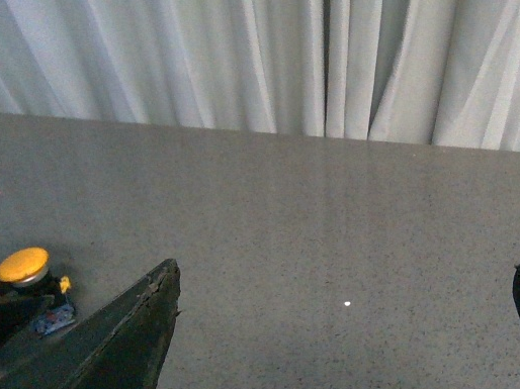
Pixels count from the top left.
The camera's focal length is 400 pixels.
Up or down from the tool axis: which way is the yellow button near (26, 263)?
down

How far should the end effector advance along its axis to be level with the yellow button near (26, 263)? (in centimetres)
18.3 centimetres

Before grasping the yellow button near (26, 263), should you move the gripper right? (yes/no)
no

